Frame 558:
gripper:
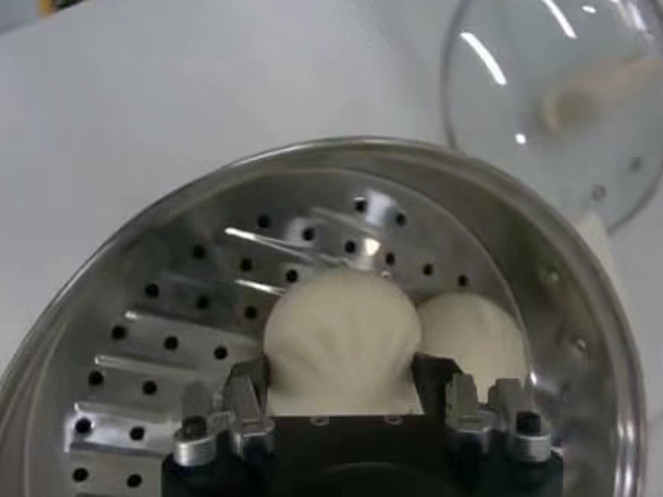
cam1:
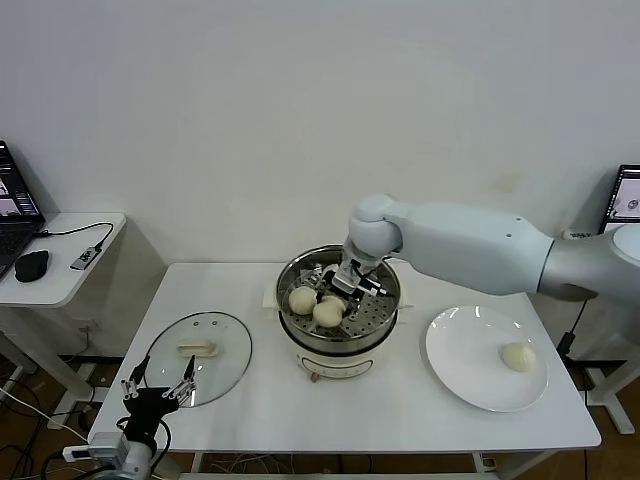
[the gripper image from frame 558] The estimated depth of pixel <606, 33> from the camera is 20.0 inches.
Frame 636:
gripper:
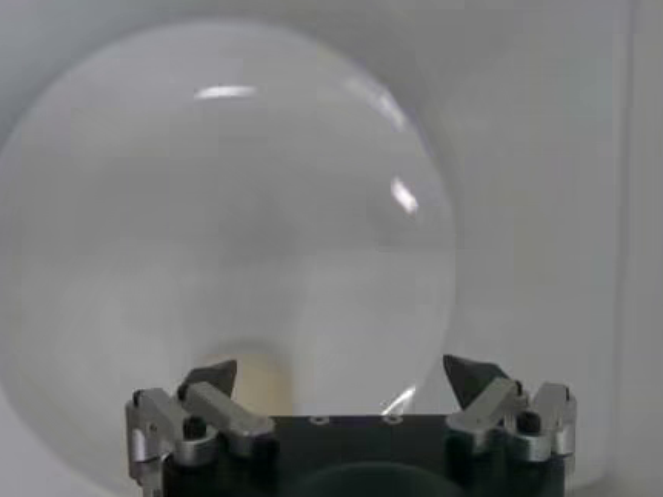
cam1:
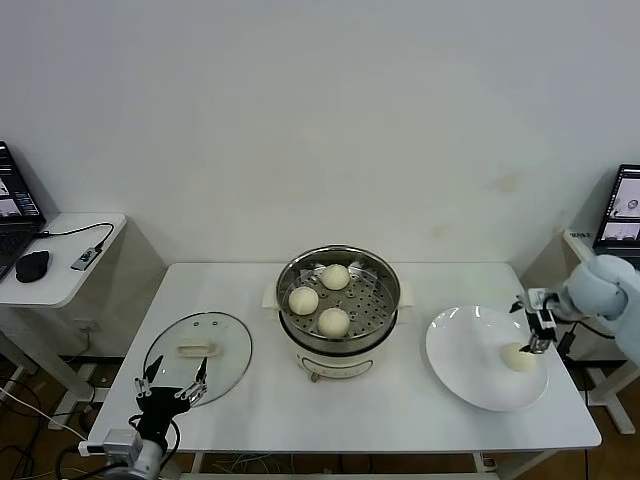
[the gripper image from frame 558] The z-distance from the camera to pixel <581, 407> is 10.9 inches.
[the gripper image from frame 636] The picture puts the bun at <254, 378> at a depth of 13.9 inches.
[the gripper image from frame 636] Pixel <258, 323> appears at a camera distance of 13.9 inches.
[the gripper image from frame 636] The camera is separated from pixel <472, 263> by 16.6 inches.
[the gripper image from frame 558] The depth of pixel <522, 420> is 6.2 inches.
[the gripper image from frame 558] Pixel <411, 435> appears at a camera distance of 6.1 inches.
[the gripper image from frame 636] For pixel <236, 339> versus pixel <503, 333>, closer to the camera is pixel <236, 339>.
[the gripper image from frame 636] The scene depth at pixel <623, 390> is 19.4 inches.
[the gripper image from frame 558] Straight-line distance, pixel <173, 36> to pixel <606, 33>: 16.5 inches.
